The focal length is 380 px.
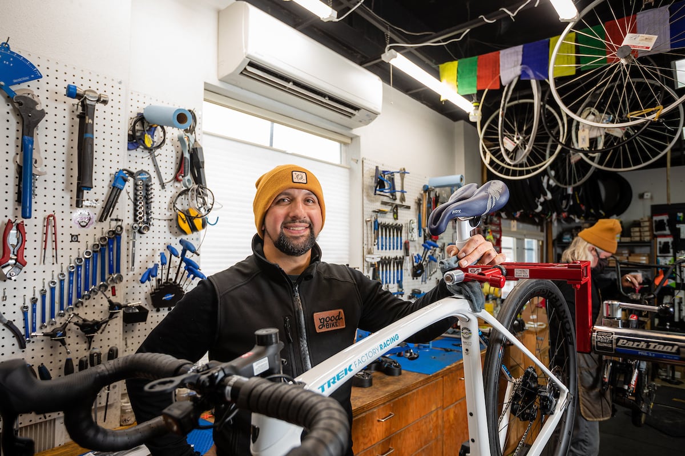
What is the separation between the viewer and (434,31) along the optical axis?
3326 mm

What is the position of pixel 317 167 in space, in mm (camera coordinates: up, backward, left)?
(509, -3172, 213)

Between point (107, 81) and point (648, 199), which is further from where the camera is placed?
point (648, 199)

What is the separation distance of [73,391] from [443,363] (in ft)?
7.69

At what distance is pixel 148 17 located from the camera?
197cm

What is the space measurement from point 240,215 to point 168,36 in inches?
44.1

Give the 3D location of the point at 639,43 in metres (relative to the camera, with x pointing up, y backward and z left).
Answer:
(1.14, -2.34, -1.84)

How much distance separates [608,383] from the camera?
2.37 m

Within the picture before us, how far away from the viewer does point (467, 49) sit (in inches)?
141

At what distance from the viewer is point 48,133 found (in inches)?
61.1

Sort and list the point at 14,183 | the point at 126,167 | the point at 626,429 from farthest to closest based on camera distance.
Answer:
the point at 626,429 > the point at 126,167 > the point at 14,183

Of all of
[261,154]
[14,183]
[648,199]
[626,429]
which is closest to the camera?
[14,183]

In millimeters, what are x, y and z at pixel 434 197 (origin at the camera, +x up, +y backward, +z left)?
(333, -4121, -1004)

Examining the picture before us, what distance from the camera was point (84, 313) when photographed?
1.62m

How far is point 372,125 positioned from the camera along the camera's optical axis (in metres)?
3.55

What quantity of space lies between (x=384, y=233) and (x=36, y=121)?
8.69 ft

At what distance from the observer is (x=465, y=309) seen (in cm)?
119

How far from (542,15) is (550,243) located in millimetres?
6068

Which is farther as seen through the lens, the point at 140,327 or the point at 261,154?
the point at 261,154

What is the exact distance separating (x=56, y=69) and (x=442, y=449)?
284 cm

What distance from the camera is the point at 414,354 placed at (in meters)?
2.66

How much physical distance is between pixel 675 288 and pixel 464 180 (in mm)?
3947

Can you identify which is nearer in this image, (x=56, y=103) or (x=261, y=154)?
(x=56, y=103)
